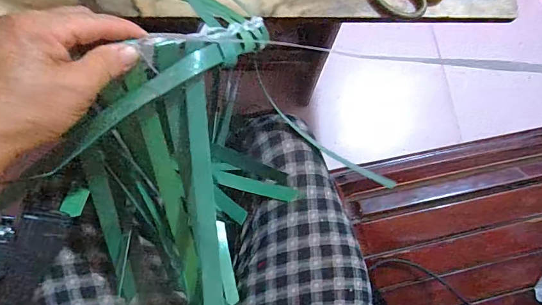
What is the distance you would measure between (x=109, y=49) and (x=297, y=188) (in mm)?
244

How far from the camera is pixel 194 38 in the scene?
1.069 ft

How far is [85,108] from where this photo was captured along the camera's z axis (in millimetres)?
270

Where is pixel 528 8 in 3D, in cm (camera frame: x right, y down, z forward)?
(75.6, -42.0, 108.4)

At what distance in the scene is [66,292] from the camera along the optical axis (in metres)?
0.416

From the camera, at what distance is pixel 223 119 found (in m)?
0.489

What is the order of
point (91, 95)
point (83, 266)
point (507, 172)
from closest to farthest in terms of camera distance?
point (91, 95), point (83, 266), point (507, 172)

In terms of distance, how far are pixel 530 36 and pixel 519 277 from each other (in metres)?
0.826

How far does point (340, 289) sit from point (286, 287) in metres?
0.062

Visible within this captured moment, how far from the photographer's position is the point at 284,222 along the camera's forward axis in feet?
1.440

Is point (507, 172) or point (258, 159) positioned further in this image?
point (507, 172)

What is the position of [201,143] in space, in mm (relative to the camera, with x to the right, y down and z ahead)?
(-58, -6, 337)

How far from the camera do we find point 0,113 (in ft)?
0.781

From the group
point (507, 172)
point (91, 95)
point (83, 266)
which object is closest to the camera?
point (91, 95)

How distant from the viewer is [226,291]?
461mm

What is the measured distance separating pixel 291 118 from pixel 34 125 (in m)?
0.296

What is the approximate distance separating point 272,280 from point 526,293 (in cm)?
41.3

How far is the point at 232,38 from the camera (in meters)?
0.343

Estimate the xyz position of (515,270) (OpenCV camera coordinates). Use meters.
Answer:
(0.382, 0.184, 0.550)

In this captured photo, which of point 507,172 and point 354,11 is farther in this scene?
point 507,172

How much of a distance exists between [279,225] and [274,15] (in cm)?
25.1

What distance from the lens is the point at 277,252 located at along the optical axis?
43.8 centimetres

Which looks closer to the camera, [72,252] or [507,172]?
[72,252]
